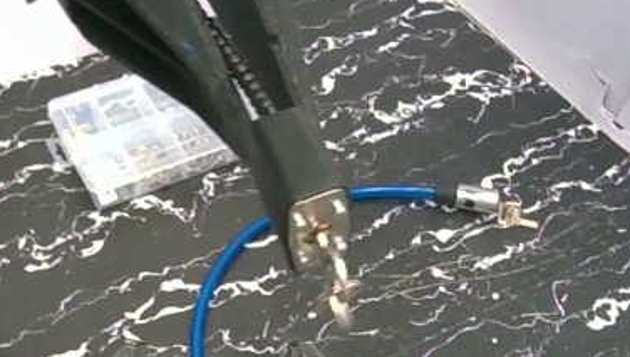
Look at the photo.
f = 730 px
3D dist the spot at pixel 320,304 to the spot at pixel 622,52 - 44.7 cm
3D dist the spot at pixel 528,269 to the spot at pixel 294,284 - 22.7 cm
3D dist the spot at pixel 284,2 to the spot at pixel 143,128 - 56.1 cm
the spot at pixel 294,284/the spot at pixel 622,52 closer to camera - The spot at pixel 294,284
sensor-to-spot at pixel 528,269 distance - 71.8 cm
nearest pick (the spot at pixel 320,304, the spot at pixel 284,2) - The spot at pixel 284,2
